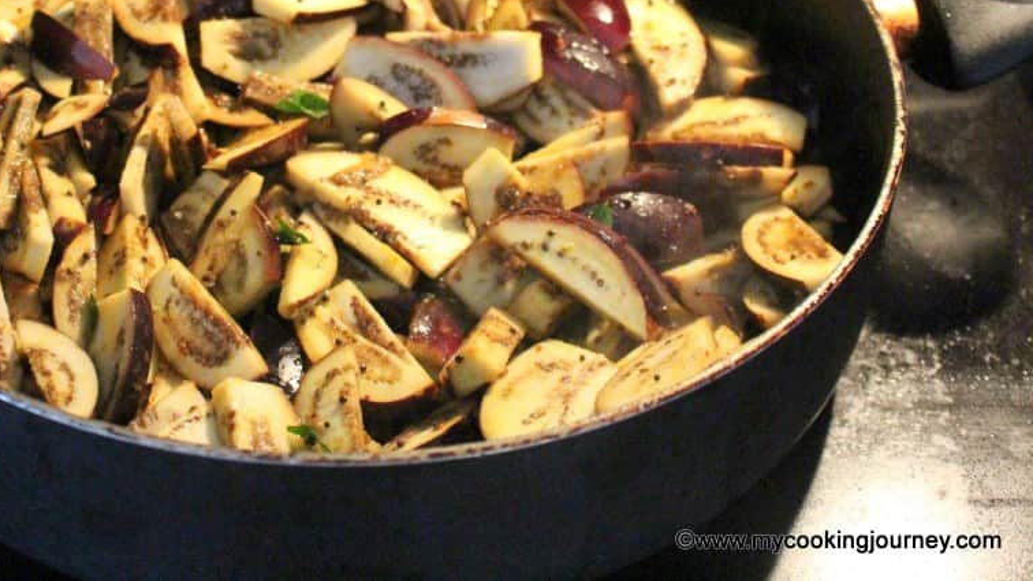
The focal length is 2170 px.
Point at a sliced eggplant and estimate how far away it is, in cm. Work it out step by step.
Position in the image: (588, 265)
Opposite edges: (506, 215), (667, 315)
Size in pixels = √((667 - 506)² + (315 - 215)²) = 190 px
Real size ≈ 5.2 cm
Distance = focal length × real size / size in pixels = 2170 × 5.2 / 190 = 59.4 cm
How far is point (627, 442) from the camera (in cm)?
52.1
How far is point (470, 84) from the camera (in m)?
0.67
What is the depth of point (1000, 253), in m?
0.69
